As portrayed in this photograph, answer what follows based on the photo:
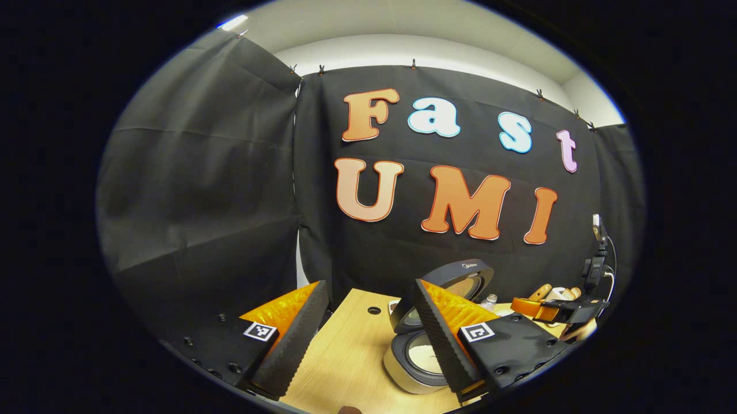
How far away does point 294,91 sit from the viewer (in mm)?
818

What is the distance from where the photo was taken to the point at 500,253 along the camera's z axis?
2.128 feet

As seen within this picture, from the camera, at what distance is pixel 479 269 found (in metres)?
0.280

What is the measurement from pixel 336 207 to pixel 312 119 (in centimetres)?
57.1

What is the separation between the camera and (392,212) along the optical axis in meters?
0.773

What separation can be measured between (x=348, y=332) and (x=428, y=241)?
1.707 ft

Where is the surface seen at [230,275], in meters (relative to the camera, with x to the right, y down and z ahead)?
(-0.515, 0.279, 0.502)

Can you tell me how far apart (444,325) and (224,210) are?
70.1 centimetres

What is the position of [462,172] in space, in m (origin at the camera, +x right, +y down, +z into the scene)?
(0.385, -0.172, 0.668)

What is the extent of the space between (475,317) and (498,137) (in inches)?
34.14

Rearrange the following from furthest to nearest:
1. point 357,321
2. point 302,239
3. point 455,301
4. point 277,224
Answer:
point 302,239
point 277,224
point 357,321
point 455,301

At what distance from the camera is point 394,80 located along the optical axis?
71.6 centimetres

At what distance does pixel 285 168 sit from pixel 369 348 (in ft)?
3.117

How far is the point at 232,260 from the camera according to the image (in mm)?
522

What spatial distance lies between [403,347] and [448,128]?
891mm

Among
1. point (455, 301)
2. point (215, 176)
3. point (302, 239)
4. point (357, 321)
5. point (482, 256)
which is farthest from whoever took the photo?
point (302, 239)

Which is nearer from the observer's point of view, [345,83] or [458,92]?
[458,92]

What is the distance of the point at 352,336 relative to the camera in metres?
0.494

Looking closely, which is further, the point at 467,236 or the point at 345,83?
the point at 345,83

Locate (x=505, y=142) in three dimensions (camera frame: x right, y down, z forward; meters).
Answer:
(0.615, -0.342, 0.606)

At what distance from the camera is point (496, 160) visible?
629mm

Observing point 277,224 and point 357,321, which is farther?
point 277,224

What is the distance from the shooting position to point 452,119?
0.665 m
